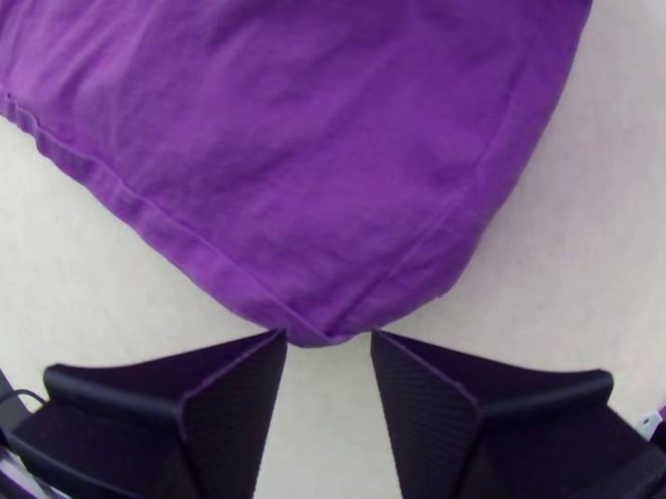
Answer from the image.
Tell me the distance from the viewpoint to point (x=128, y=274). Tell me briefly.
0.154 meters.
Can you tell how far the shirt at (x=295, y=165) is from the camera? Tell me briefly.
0.106 meters.
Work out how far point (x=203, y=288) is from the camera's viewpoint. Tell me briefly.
About 0.118 meters from the camera.
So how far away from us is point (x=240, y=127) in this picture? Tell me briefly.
0.102 meters.
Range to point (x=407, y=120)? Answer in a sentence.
Its depth is about 0.098 meters.
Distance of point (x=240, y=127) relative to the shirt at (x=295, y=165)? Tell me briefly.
0.024 meters
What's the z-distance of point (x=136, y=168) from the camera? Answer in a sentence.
The depth is 0.109 meters.
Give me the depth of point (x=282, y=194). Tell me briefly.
Looks like 0.108 meters.
